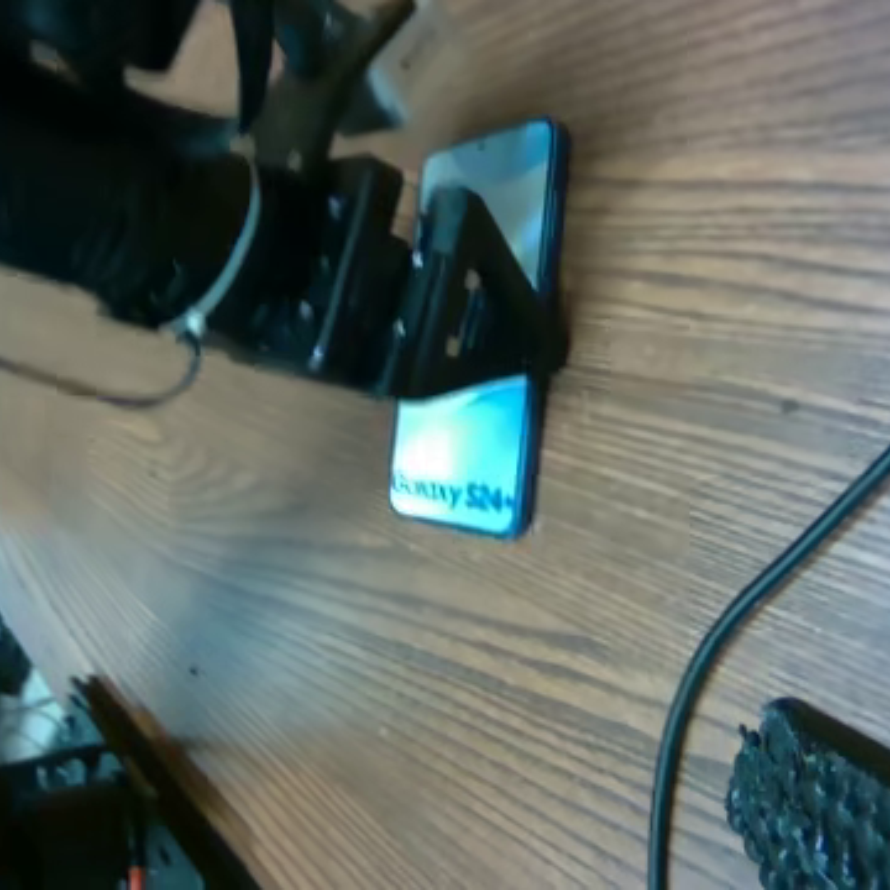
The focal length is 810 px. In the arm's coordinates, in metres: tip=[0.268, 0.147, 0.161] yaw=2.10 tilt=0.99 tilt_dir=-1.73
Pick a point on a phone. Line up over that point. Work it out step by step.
Phone: at (463, 453)
Spot straight below the gripper: (883, 638)
Gap right in the picture ≈ -0.141 m
Gap up in the picture ≈ 0.060 m
Picture right, in the arm's axes = (cos(yaw), sin(yaw)) = (cos(2.10), sin(2.10)) = (-0.505, 0.863)
Picture up, in the arm's axes = (-sin(yaw), cos(yaw)) = (-0.863, -0.505)
Move = gap right · picture right + gap up · picture up = -0.141 · (-0.505, 0.863) + 0.060 · (-0.863, -0.505) = (0.019, -0.152) m
Target = tip + move = (0.268, 0.147) + (0.019, -0.152) = (0.287, -0.005) m
Distance to move = √(0.019² + (-0.152)²) = 0.153 m
Lined up before moving (within 0.02 m)? 0.153 ≥ 0.02, so no
